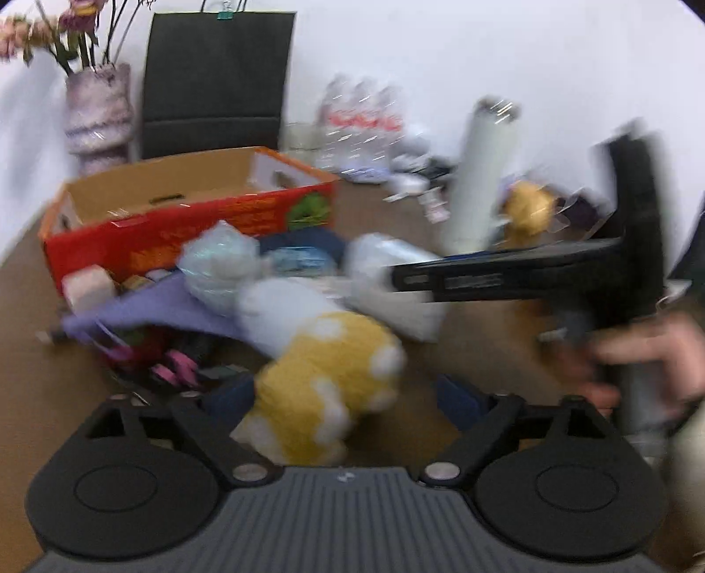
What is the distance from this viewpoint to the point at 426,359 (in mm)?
258

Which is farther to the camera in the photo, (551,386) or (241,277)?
(551,386)

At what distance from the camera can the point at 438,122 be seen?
76.3 centimetres

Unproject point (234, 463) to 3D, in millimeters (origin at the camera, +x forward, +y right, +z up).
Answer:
(61, -24, -36)

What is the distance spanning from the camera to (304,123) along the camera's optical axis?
0.642 metres

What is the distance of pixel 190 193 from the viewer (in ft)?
1.546

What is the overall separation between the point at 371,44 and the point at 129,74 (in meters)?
0.504

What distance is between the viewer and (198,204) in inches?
11.08

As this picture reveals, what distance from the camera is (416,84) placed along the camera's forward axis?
0.675m

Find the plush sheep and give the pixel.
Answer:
(326, 375)

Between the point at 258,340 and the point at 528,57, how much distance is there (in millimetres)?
1103

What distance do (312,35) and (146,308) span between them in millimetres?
640

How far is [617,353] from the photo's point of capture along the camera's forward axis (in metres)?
0.128

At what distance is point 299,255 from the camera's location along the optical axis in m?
0.287

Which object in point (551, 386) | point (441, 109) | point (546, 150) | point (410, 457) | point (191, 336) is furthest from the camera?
point (546, 150)

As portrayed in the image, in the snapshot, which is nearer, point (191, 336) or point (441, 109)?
point (191, 336)

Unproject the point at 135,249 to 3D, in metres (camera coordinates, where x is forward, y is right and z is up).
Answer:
(0.262, -0.200, 0.043)
